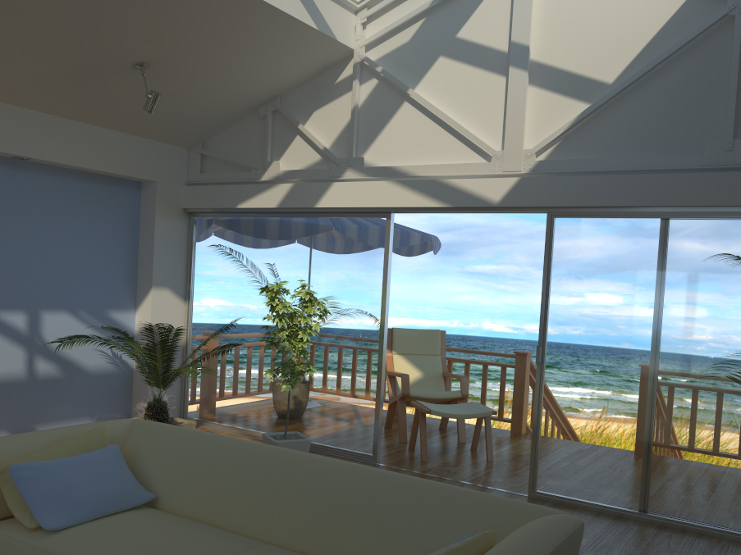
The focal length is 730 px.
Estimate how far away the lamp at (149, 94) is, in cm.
522.2
